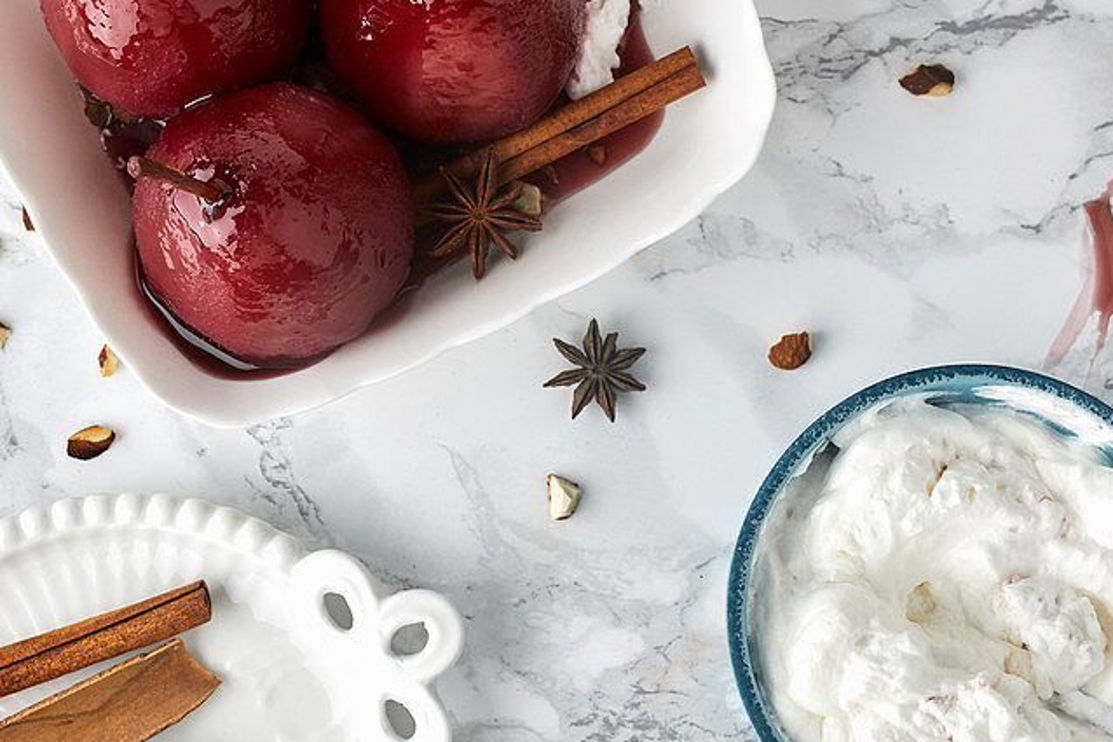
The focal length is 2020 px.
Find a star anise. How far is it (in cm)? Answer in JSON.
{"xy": [478, 213], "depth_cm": 48.3}
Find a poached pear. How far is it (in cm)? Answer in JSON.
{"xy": [456, 0], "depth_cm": 44.1}
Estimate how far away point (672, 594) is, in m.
0.543
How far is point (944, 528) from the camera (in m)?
0.505
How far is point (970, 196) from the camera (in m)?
0.535
